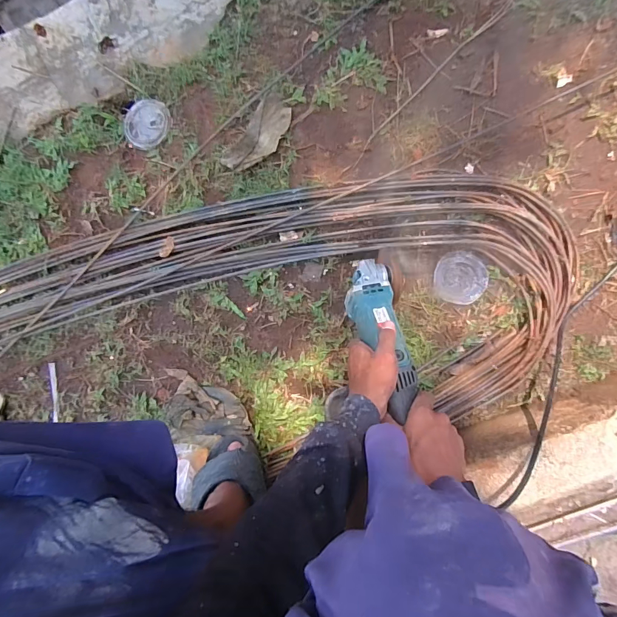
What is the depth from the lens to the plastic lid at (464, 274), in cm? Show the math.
Edges: (432, 278), (489, 278)
Real span across the line of sight: about 9.6 cm
Span in the image = 489 - 432 = 57 px
Focal length: about 380 px
Depth = focal length * real span / span in the image = 380 * 9.6 / 57 = 64.0 cm
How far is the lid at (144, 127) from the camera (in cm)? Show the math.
Edges: (147, 99), (147, 150)
Real span across the line of sight: about 9.6 cm
Span in the image = 150 - 99 = 51 px
Depth = focal length * real span / span in the image = 380 * 9.6 / 51 = 71.5 cm
